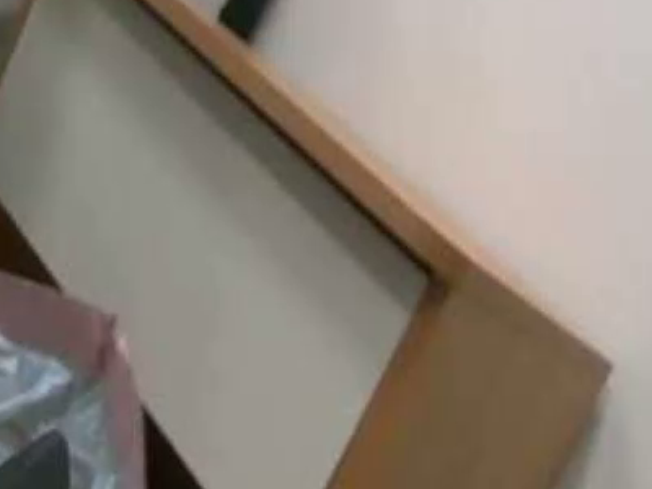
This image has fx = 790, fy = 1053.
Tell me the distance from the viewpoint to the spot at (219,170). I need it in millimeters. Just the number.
467
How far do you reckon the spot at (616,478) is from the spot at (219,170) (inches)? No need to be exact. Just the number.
15
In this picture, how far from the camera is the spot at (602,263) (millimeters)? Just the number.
666
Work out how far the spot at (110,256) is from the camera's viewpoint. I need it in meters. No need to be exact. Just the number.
0.51
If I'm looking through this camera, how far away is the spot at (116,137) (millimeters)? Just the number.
517
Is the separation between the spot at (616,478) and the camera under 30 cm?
no
